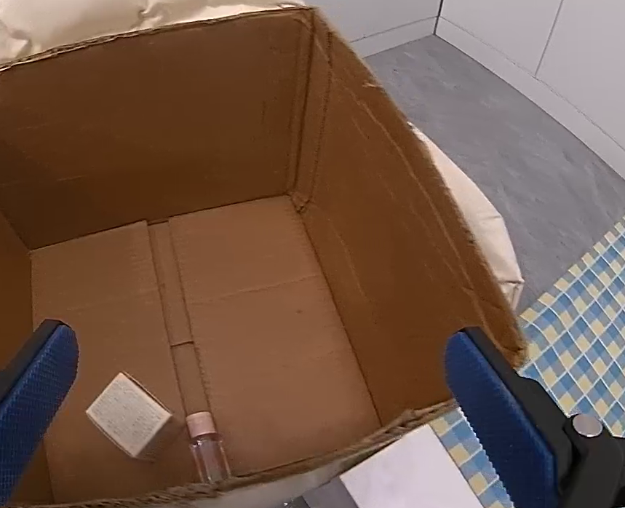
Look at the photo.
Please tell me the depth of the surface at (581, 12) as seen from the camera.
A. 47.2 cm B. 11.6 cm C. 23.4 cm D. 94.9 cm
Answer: D
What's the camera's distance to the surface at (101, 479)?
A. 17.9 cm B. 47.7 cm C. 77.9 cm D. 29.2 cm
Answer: D
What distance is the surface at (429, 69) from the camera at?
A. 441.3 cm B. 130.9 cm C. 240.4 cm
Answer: B
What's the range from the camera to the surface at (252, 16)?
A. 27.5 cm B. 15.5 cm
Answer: A
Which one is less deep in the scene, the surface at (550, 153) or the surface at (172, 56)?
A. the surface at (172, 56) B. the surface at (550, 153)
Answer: A
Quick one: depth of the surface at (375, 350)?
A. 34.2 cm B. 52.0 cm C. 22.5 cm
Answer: A
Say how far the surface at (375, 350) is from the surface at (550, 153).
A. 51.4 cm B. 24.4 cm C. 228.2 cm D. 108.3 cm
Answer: D
